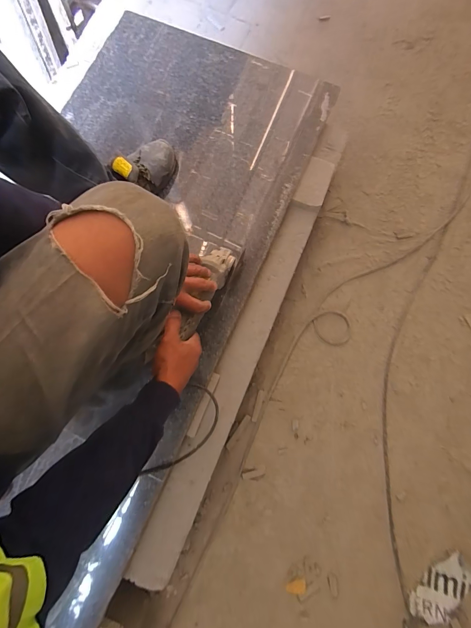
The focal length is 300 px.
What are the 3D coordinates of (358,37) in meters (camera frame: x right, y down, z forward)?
(0.431, -0.972, 0.939)

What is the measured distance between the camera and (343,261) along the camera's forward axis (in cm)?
88.6

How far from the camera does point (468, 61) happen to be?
927mm

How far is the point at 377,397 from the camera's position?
2.812 feet

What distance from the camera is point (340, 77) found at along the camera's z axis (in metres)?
0.93

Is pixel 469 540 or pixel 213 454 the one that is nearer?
pixel 213 454

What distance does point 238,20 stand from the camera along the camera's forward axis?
3.049ft

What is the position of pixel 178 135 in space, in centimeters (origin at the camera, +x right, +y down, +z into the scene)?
(-14.6, -46.8, 72.2)

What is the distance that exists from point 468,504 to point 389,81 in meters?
1.27

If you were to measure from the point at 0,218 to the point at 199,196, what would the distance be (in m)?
0.46

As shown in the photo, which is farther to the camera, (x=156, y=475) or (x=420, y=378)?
(x=420, y=378)

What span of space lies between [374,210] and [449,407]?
0.59m

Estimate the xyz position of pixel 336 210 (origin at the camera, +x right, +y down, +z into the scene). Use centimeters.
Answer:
(30.9, -32.5, 88.4)

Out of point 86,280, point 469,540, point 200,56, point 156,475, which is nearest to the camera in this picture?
point 86,280

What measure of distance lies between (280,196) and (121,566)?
858 mm

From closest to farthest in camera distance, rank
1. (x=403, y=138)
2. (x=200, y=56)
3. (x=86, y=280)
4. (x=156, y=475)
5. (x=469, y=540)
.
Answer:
1. (x=86, y=280)
2. (x=156, y=475)
3. (x=200, y=56)
4. (x=469, y=540)
5. (x=403, y=138)

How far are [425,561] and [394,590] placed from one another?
103mm

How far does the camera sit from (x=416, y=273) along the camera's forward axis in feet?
2.90

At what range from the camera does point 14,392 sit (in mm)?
298

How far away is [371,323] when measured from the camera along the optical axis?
2.882 feet

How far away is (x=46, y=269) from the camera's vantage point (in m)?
0.27

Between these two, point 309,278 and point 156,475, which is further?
point 309,278
